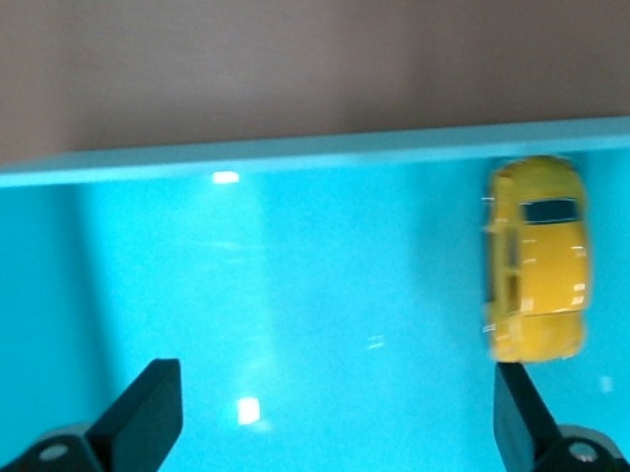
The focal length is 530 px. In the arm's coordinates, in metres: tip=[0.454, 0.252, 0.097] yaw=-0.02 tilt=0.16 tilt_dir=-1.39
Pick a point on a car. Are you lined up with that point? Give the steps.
Car: pixel (536, 258)
Where the gripper would land: (344, 257)
Error right in the image ≈ 0.079 m
Error up in the image ≈ 0.014 m
Image right, in the arm's axes = (cos(yaw), sin(yaw)) = (cos(-0.02), sin(-0.02)) = (1.000, -0.020)
Image up, in the arm's axes = (-sin(yaw), cos(yaw)) = (0.020, 1.000)
Move = error right × image right + error up × image up = 0.079 × (1.000, -0.020) + 0.014 × (0.020, 1.000) = (0.079, 0.012) m
Target = tip + move = (0.454, 0.252) + (0.079, 0.012) = (0.533, 0.264) m
Length of the move = √(0.079² + 0.012²) = 0.080 m
Lined up (within 0.02 m)? 0.080 ≥ 0.02, so no
